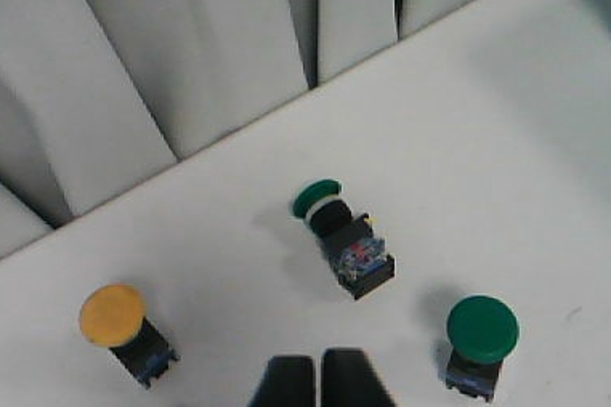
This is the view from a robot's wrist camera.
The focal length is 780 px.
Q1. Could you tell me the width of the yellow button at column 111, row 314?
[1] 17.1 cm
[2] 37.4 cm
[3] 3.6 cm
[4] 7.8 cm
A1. [3]

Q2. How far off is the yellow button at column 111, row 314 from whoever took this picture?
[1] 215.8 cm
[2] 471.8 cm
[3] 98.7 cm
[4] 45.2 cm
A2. [4]

